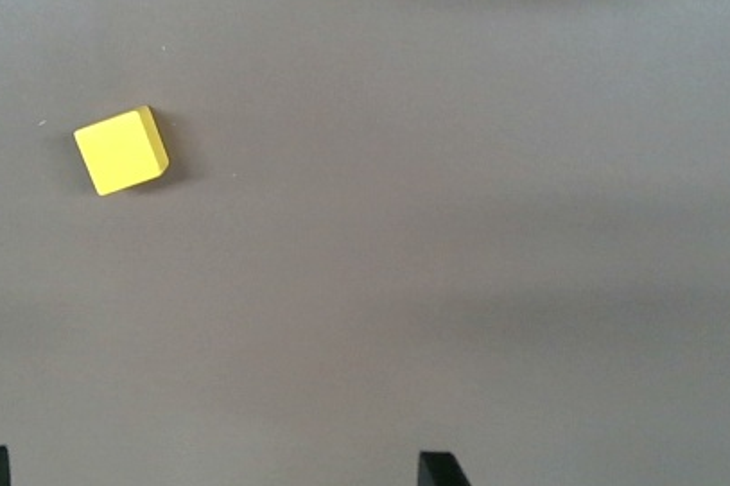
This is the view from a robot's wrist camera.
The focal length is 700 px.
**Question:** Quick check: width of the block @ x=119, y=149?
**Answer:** ~5.9 cm

